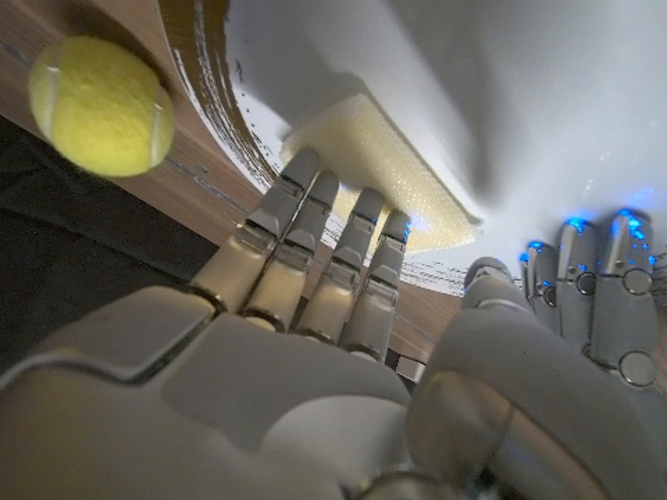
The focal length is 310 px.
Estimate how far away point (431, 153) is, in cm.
12.7
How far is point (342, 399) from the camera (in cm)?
6.3
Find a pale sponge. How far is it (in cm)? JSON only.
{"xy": [406, 159], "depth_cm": 12.9}
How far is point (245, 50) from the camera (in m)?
0.126
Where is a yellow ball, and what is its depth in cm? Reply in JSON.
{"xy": [102, 103], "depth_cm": 14.5}
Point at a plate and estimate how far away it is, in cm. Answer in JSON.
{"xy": [552, 96], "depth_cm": 9.7}
